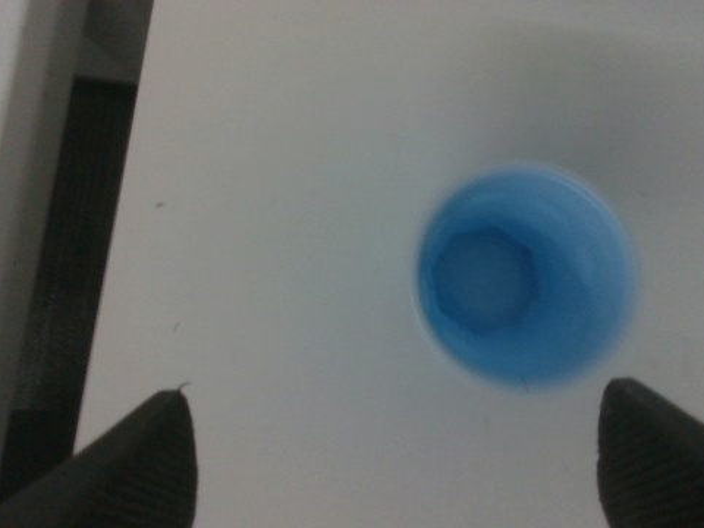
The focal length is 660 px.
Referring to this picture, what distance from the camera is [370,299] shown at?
0.284m

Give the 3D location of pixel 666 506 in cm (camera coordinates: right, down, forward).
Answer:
(4.4, 3.4, 9.2)

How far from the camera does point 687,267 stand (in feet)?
0.915

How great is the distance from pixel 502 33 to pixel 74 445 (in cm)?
26.3

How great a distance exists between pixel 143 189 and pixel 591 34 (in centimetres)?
20.6

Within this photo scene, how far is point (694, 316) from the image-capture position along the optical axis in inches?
10.91

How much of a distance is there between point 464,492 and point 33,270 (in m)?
0.219

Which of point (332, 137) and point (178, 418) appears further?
point (332, 137)

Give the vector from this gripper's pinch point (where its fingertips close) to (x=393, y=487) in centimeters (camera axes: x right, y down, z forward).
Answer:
(0.9, 6.5, 16.0)

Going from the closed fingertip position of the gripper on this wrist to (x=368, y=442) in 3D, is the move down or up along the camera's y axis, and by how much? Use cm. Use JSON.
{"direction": "down", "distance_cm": 4.6}

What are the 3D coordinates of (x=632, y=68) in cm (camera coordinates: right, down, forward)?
(12.2, -8.5, 28.6)

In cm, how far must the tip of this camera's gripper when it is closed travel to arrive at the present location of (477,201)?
13.7

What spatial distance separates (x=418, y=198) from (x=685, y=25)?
14.0cm

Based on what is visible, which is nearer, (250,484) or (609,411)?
(609,411)

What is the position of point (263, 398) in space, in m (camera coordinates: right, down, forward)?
(-0.037, 0.057, 0.283)

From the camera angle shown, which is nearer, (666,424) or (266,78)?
(666,424)

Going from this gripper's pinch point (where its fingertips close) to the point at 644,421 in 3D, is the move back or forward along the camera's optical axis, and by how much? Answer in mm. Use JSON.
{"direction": "back", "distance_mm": 21}

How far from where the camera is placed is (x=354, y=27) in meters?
0.291

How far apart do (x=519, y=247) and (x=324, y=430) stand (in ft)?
0.373

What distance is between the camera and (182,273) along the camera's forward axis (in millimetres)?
288

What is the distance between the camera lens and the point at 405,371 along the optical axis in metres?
0.281

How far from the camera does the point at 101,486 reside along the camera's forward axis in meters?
0.086

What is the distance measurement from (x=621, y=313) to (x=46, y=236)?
0.251 meters

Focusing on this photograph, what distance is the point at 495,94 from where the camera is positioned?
0.287 m

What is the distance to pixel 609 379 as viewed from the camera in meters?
0.277
